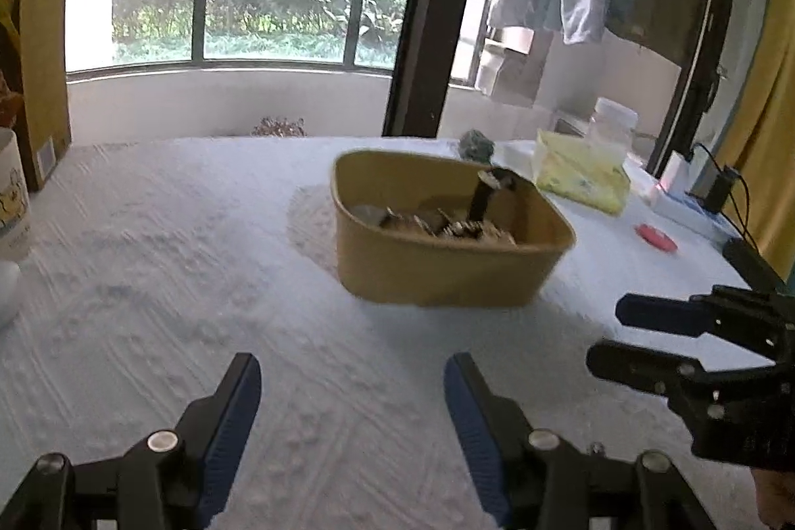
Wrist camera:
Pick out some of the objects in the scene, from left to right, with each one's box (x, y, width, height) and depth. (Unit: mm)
- tan plastic basket: [332, 150, 243, 158], 230 mm
- yellow tissue pack: [531, 132, 100, 84], 408 mm
- clear plastic jar: [587, 98, 51, 68], 439 mm
- red plastic object: [635, 224, 43, 29], 370 mm

